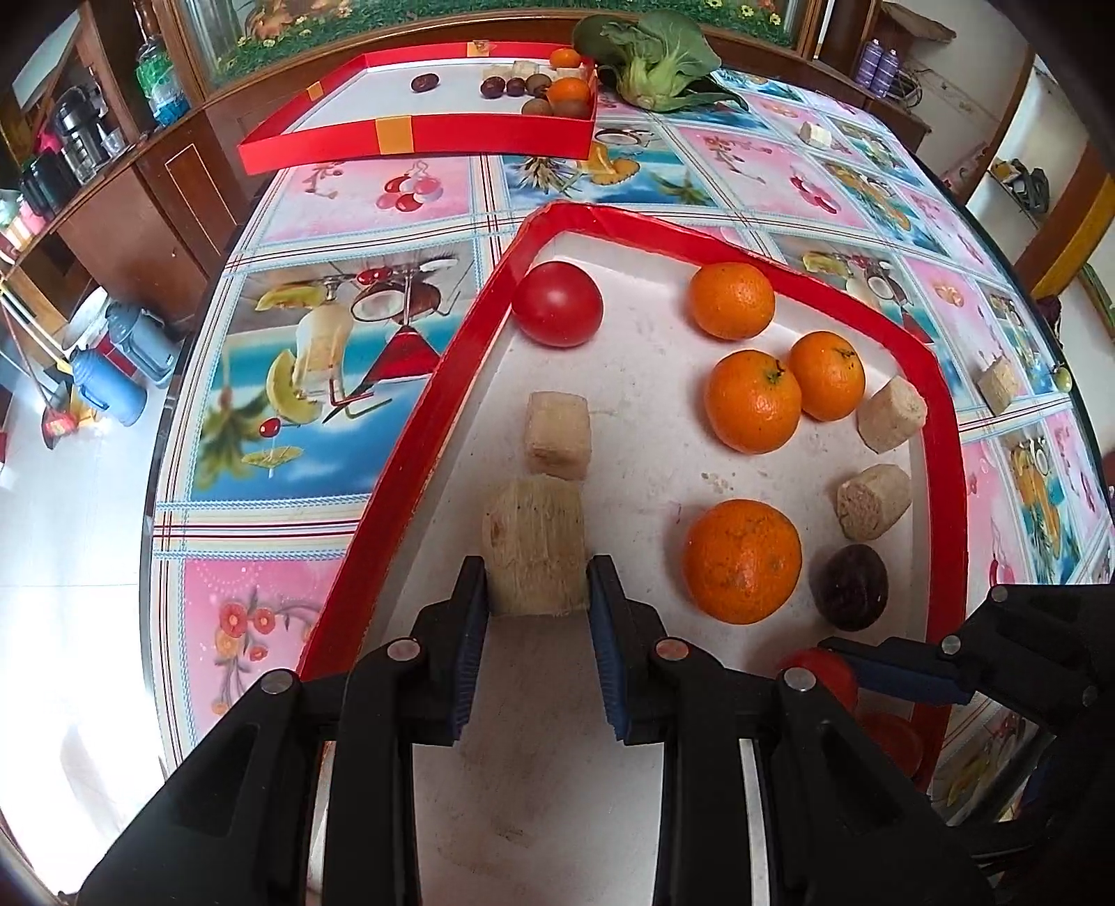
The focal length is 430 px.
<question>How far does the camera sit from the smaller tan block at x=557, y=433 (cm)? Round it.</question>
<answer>12 centimeters</answer>
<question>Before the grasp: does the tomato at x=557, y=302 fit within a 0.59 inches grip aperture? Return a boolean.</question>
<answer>False</answer>
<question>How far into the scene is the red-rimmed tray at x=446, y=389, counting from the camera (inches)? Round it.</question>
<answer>5 inches</answer>
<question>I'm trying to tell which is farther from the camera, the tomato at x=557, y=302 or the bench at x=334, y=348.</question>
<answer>The bench</answer>
